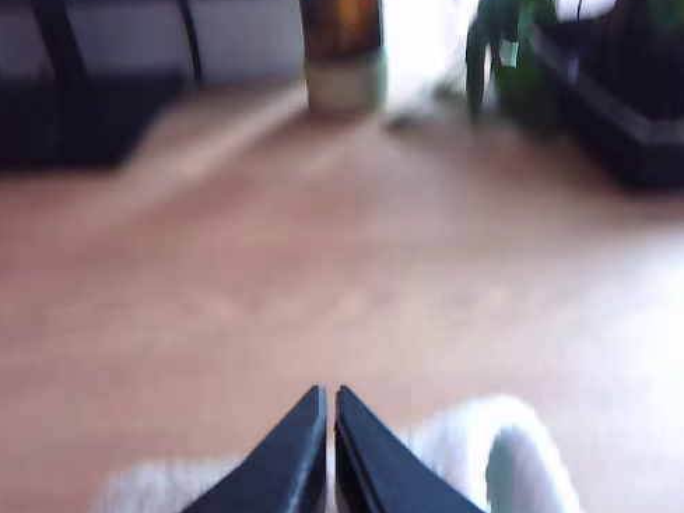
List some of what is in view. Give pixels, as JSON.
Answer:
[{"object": "tea towel", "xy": [521, 473]}]

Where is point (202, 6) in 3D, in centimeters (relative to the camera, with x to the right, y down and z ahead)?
(-11.7, -20.8, 53.1)

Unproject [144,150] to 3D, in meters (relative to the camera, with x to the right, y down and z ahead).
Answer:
(-0.142, -0.077, 0.455)

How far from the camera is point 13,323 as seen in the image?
1.005ft

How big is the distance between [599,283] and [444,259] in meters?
0.072

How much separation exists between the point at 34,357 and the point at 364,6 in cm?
30.6

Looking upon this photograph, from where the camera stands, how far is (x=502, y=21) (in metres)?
0.416

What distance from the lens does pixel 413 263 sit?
0.319 m

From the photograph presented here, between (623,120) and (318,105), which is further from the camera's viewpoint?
(318,105)

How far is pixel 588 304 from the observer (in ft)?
0.934

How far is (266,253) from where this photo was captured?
1.104 feet

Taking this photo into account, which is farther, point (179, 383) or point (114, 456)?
point (179, 383)

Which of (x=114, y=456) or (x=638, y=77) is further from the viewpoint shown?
(x=638, y=77)

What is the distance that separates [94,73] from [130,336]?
36.4cm

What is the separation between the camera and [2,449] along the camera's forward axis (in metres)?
0.243

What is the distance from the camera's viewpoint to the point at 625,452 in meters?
0.221

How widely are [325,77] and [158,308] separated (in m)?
0.231

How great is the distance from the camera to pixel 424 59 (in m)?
0.562
